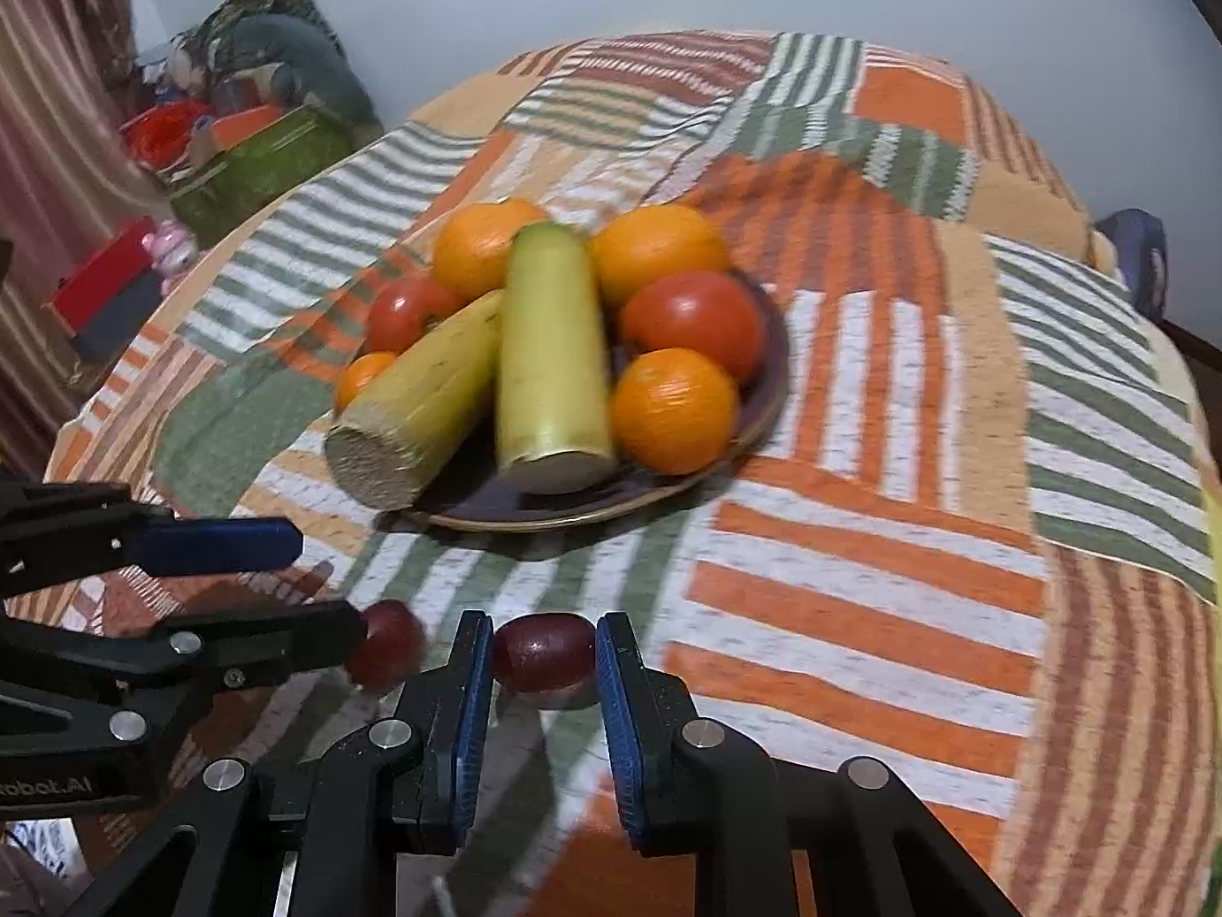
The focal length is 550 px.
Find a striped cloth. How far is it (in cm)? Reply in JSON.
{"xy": [865, 603], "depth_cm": 13.3}
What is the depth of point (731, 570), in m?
0.147
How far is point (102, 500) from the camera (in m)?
0.137
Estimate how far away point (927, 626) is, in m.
0.124
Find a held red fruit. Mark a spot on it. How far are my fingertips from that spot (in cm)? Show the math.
Where the fingertips would meet: pixel (544, 649), depth ≈ 12.9 cm
Held red fruit: pixel (542, 653), depth ≈ 11.9 cm
Forward = object depth − fingertip depth = 11.9 − 12.9 = -1.0 cm
Right of the fingertips ≈ 0.0 cm
Down from the fingertips ≈ -0.2 cm
Total distance = √(forward² + right² + down²) = √((-1.0)² + 0.0² + (-0.2)²) = 1.0 cm
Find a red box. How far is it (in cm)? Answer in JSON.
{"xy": [103, 294], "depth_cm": 73.4}
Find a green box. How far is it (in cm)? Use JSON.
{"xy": [246, 161], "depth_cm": 107.7}
